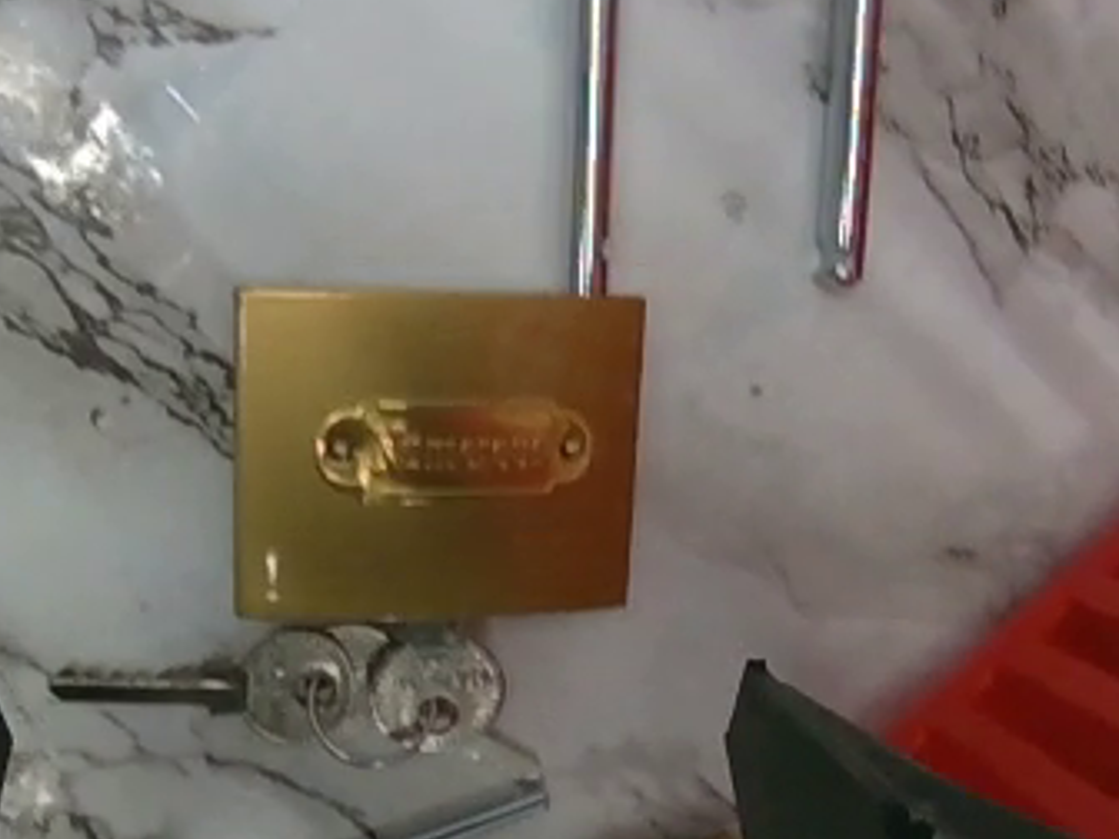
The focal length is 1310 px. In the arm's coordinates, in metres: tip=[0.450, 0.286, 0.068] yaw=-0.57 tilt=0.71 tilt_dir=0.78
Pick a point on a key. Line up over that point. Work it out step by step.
Key: at (298, 674)
Spot straight below the gripper: (328, 641)
Offset right in the picture: about -0.003 m
Offset up in the picture: about -0.008 m
Picture right, in the arm's axes = (cos(yaw), sin(yaw)) = (cos(-0.57), sin(-0.57)) = (0.842, -0.540)
Picture up, in the arm's axes = (-sin(yaw), cos(yaw)) = (0.540, 0.842)
Move = offset right * picture right + offset up * picture up = -0.003 * (0.842, -0.540) + (-0.008) * (0.540, 0.842) = (-0.007, -0.005) m
Target = tip + move = (0.450, 0.286) + (-0.007, -0.005) = (0.443, 0.281) m
Distance to move = sqrt((-0.007)^2 + (-0.005)^2) = 0.009 m
Lined up already (within 0.02 m)? 0.009 < 0.02, so yes
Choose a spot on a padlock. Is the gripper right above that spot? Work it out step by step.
Padlock: at (431, 441)
Spot straight below the gripper: (328, 641)
Offset right in the picture: about 0.014 m
Offset up in the picture: about 0.028 m
Picture right, in the arm's axes = (cos(yaw), sin(yaw)) = (cos(-0.57), sin(-0.57)) = (0.842, -0.540)
Picture up, in the arm's axes = (-sin(yaw), cos(yaw)) = (0.540, 0.842)
Move = offset right * picture right + offset up * picture up = 0.014 * (0.842, -0.540) + 0.028 * (0.540, 0.842) = (0.027, 0.016) m
Target = tip + move = (0.450, 0.286) + (0.027, 0.016) = (0.477, 0.302) m
Distance to move = sqrt(0.027^2 + 0.016^2) = 0.031 m
Lined up (within 0.02 m)? 0.031 >= 0.02, so no
